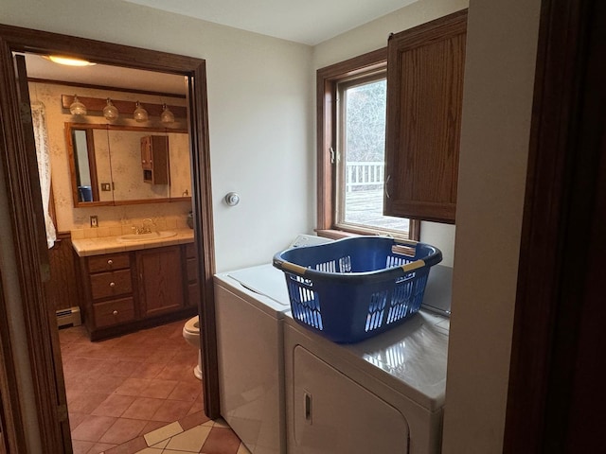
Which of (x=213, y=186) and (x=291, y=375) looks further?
(x=213, y=186)

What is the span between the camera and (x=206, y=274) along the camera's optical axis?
6.84 ft

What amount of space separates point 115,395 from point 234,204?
5.17 feet

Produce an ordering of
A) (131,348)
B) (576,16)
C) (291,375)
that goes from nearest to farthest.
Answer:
(576,16)
(291,375)
(131,348)

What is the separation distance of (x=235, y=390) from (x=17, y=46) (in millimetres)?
1930

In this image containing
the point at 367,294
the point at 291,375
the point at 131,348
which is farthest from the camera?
the point at 131,348

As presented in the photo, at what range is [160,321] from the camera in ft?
11.4

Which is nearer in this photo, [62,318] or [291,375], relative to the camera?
[291,375]

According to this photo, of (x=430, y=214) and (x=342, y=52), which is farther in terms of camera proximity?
(x=342, y=52)

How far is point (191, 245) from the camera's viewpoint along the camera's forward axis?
3.45 m

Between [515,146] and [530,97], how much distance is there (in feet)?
0.25

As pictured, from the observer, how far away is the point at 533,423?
612 millimetres

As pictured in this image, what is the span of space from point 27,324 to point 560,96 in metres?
2.11

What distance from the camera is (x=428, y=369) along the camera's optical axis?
109cm

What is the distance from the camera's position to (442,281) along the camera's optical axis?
5.26 feet

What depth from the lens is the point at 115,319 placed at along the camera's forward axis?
3174 mm

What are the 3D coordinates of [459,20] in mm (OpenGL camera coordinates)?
(526, 694, -1192)

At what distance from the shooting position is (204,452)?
1.94 meters

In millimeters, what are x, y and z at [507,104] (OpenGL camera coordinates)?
(347, 209, -605)

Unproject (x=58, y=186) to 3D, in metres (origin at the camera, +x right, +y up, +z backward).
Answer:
(-2.22, 0.36, -3.22)

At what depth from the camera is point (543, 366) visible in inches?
23.3

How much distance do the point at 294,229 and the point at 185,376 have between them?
4.54 feet

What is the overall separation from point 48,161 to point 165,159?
1002mm
